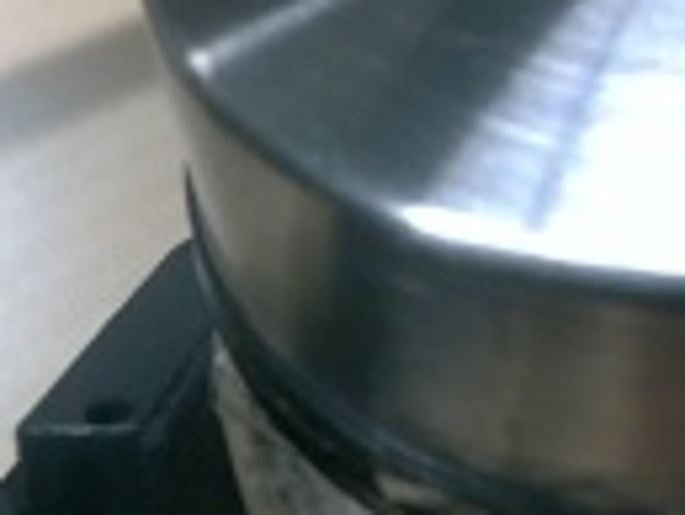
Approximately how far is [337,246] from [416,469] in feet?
0.047

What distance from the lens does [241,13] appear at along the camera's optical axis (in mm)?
62

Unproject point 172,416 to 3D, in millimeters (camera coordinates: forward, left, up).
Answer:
(78, 11, -10)

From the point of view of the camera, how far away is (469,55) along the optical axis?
57mm

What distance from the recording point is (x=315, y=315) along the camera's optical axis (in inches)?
2.37

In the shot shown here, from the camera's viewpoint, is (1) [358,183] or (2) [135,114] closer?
(1) [358,183]

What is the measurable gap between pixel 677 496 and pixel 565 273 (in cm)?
1.4

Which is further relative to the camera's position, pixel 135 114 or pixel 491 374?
pixel 135 114

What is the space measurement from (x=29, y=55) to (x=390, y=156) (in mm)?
365

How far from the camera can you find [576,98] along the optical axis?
5.4 cm

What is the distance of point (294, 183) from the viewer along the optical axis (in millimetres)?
55

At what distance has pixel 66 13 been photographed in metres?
0.416

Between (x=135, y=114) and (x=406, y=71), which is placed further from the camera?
(x=135, y=114)

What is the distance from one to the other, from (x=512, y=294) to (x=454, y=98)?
0.010 metres

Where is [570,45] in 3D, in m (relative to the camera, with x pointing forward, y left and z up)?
(0.056, -0.011, 0.011)

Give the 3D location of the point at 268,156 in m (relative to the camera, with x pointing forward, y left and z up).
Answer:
(0.056, 0.003, 0.005)

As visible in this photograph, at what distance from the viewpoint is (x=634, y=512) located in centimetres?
5.7

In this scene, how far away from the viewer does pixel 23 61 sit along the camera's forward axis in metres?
0.397

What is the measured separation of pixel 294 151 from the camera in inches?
2.16

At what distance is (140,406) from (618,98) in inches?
1.55
